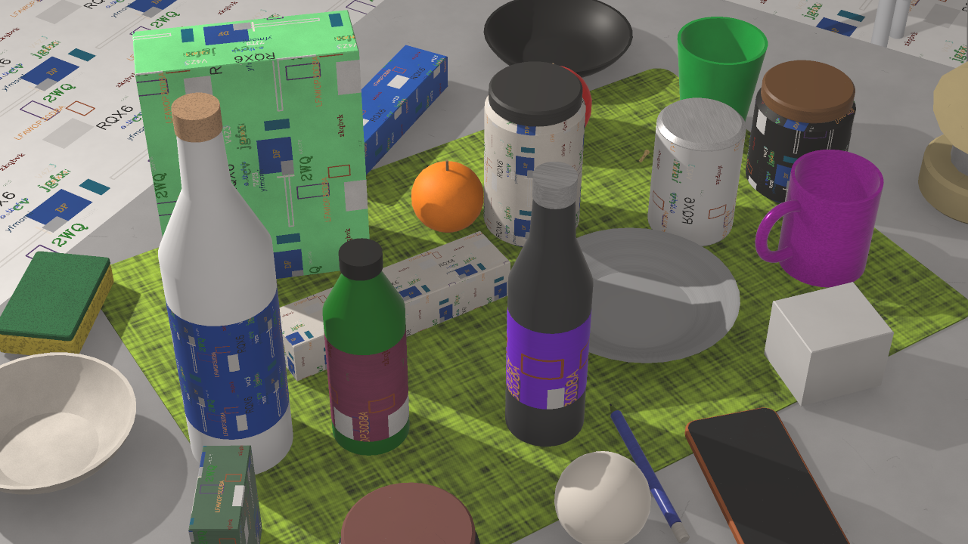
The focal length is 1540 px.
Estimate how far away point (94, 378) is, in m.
1.171
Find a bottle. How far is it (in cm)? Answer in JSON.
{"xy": [366, 353], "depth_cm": 107.6}
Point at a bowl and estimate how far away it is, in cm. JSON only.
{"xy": [60, 420], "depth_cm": 116.6}
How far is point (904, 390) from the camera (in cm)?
120.1
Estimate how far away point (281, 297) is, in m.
1.277
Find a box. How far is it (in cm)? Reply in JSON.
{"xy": [268, 125], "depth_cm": 119.3}
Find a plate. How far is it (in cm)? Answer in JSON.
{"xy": [656, 295], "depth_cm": 127.5}
